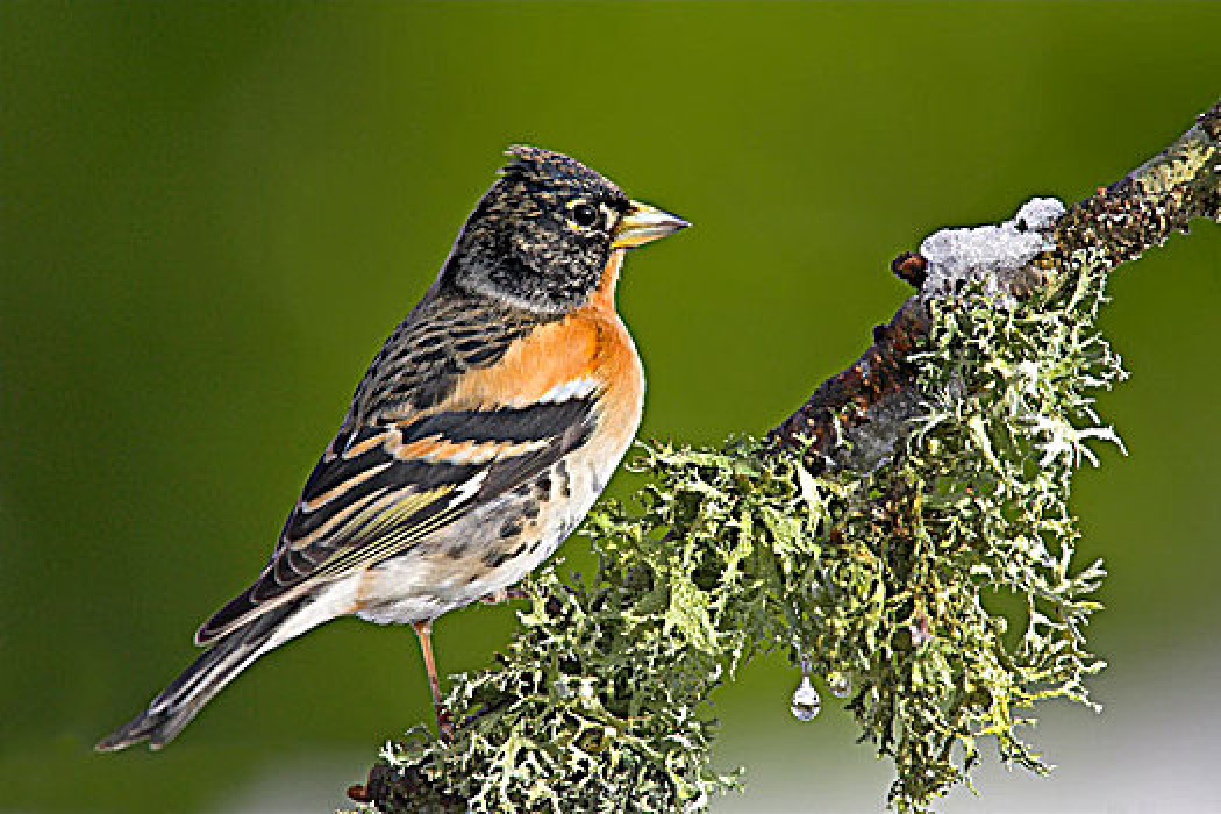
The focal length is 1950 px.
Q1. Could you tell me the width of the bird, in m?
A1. 0.047m, roughly.

